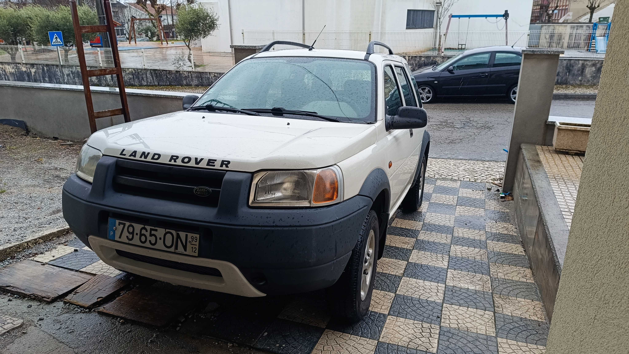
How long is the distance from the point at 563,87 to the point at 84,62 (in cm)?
1619

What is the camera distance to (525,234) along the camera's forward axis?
14.3 ft

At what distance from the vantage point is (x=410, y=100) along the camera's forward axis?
15.6 feet

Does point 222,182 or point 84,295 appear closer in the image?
point 222,182

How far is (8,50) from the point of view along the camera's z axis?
766 inches

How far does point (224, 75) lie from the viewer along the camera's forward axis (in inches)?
159

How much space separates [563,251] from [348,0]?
70.1ft

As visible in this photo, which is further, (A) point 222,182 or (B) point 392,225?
(B) point 392,225

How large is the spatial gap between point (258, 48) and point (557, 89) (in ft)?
42.2

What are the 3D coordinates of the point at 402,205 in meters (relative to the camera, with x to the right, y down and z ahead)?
(1.07, 0.34, 5.29)

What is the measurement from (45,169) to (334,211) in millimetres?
5942

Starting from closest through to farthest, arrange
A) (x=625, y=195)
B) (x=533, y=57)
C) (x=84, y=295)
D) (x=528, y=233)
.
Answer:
1. (x=625, y=195)
2. (x=84, y=295)
3. (x=528, y=233)
4. (x=533, y=57)

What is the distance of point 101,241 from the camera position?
102 inches

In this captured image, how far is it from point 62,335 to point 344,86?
2681mm

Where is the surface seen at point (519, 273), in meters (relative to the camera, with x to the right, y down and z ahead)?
(1.81, 0.85, 3.86)

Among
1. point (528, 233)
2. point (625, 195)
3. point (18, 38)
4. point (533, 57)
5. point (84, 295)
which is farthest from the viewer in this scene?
point (18, 38)

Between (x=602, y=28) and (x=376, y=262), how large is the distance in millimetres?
25966

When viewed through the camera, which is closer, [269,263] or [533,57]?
[269,263]

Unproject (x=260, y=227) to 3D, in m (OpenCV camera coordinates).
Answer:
(-0.29, 0.27, 2.30)

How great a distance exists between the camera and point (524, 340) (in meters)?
2.93

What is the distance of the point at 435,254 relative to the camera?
13.8 feet

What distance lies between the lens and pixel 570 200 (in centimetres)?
401

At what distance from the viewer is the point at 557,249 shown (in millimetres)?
3076
